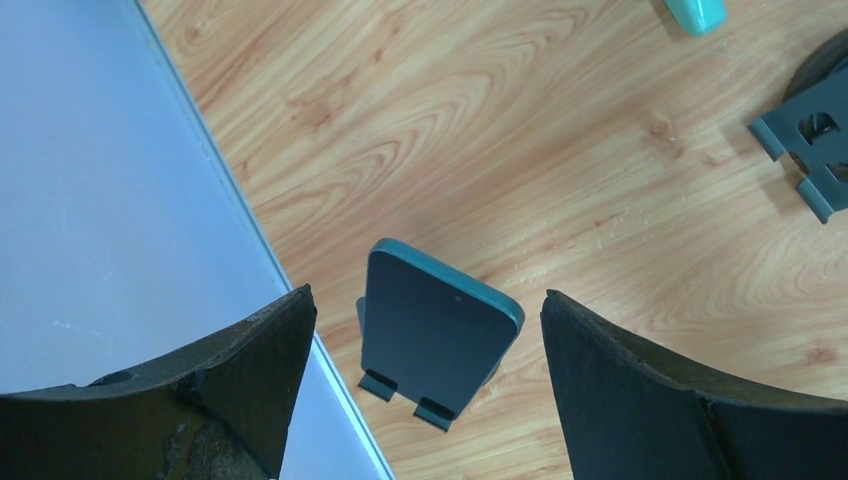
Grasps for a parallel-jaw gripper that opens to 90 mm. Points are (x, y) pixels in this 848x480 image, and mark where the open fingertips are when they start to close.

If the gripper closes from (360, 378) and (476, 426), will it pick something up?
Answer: No

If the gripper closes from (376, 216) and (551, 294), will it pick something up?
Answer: No

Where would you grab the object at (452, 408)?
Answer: [[361, 308], [503, 383]]

